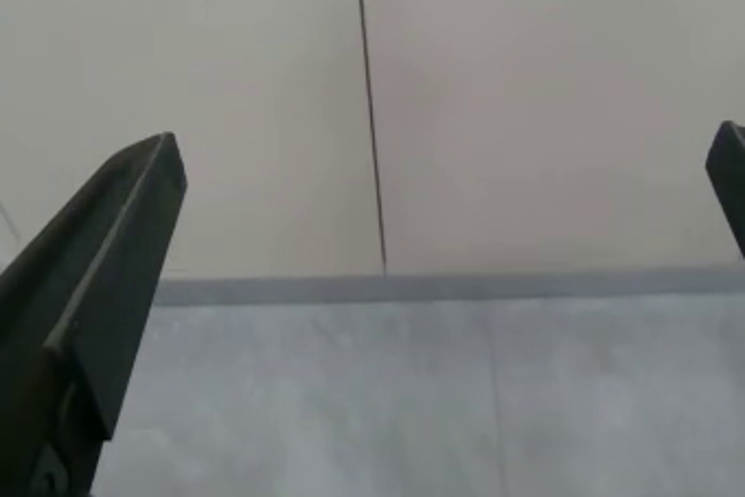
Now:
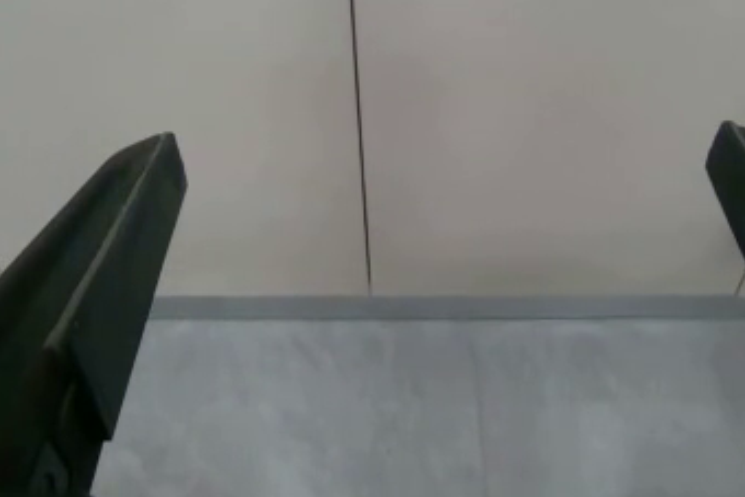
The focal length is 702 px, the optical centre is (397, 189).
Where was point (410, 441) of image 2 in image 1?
[428, 416]
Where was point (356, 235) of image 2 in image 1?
[370, 216]
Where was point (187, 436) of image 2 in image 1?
[212, 415]
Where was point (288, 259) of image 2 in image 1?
[305, 241]
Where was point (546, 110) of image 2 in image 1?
[550, 88]
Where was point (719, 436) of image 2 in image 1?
[730, 407]
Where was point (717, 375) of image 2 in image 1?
[728, 349]
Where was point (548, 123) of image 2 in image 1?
[553, 101]
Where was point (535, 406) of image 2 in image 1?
[549, 381]
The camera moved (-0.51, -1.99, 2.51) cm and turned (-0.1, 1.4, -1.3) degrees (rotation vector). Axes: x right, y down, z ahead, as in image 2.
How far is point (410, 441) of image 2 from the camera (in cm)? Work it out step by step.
Same point in image 1: (428, 416)
Lens distortion: small
Without the rotation = (428, 416) rotated by (0.1, -1.4, 1.3) degrees = (406, 415)
Disparity in y = 415 - 441 = -26 px
Pixels from centre = 415 - 189 = 226 px
Depth = (focal length * move down - pixels from centre * move ahead) / disparity = (702 * (-1.99) - 226 * 2.51) / (-26) = (-1396.98 - 567.26) / (-26) = -1964.24 / (-26) = 75.5 cm
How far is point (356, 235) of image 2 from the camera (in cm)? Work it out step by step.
Same point in image 1: (370, 216)
Lens distortion: small
Without the rotation = (370, 216) rotated by (0.1, -1.4, 1.3) degrees = (352, 214)
Disparity in y = 214 - 235 = -21 px
Pixels from centre = 214 - 189 = 25 px
Depth = (focal length * move down - pixels from centre * move ahead) / disparity = (702 * (-1.99) - 25 * 2.51) / (-21) = (-1396.98 - 62.75) / (-21) = -1459.73 / (-21) = 69.5 cm
